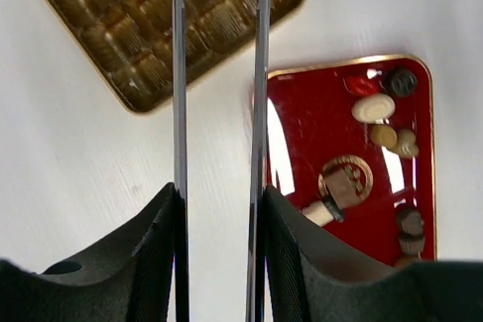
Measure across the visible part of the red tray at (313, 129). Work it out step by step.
True span: about 16.0 cm
Edge pixels: (267, 162), (433, 158)
Span in pixels = sqrt((433 - 267)^2 + (162 - 158)^2) = 166 px
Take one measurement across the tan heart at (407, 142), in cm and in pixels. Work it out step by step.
True span: about 2.7 cm
Edge pixels: (401, 157), (413, 132)
Span in pixels = sqrt((413 - 401)^2 + (157 - 132)^2) = 28 px
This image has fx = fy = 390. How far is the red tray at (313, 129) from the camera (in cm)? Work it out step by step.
Depth = focal length * true span / span in pixels = 390 * 16.0 / 166 = 37.6 cm
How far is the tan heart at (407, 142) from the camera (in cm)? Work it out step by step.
Depth = focal length * true span / span in pixels = 390 * 2.7 / 28 = 37.6 cm
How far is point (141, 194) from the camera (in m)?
0.402
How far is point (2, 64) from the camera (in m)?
0.375
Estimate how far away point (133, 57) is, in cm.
36.1
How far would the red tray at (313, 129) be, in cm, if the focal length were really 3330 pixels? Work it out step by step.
Depth = focal length * true span / span in pixels = 3330 * 16.0 / 166 = 321.0 cm
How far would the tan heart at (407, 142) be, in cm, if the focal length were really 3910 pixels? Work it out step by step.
Depth = focal length * true span / span in pixels = 3910 * 2.7 / 28 = 377.0 cm
